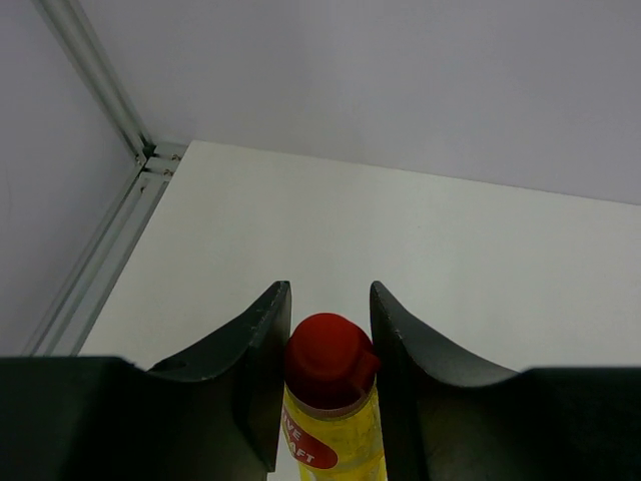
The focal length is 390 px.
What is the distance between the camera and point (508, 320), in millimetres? 434 mm
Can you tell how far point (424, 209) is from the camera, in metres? 0.515 m
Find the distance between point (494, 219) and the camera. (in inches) 19.9 in
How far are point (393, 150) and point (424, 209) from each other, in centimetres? 8.9 cm
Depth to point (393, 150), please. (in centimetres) 52.4 cm
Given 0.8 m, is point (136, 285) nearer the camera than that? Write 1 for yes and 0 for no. 1
